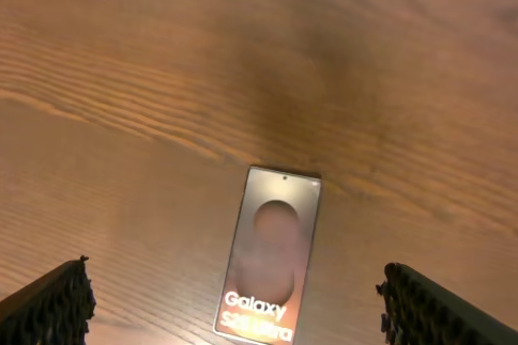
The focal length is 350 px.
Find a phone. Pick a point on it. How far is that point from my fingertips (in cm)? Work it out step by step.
Where the fingertips would meet: pixel (242, 282), depth ≈ 9.5 cm
Phone: pixel (260, 299), depth ≈ 33.0 cm
Ahead = object depth - fingertip depth = 33.0 - 9.5 = 23.5 cm
Right of the fingertips ≈ 1.5 cm
Down from the fingertips ≈ 10.0 cm
Straight-line distance = sqrt(ahead^2 + right^2 + down^2) = sqrt(23.5^2 + 1.5^2 + 10.0^2) = 25.6 cm
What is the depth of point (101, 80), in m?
0.397
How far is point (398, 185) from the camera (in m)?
0.357
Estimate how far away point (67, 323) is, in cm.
8.4
